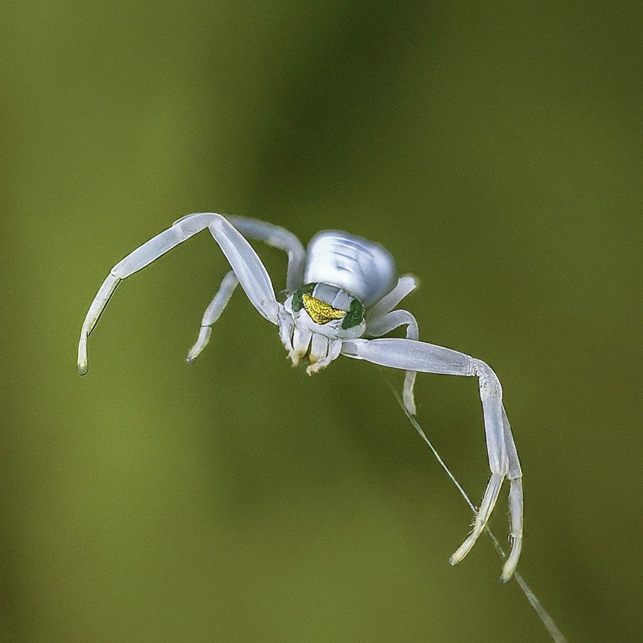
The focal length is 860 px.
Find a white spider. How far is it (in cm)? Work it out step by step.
Pixel: (338, 325)
Edge pixels: (178, 222), (515, 448)
Span in the image = sqrt((515 - 178)**2 + (448 - 222)**2) = 406 px
Physical span ~ 1.4 cm
Depth = focal length * physical span / span in the image = 860 * 1.4 / 406 = 3.0 cm
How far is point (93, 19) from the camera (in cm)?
3.7
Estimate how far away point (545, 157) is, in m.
0.036
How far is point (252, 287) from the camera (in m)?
0.030
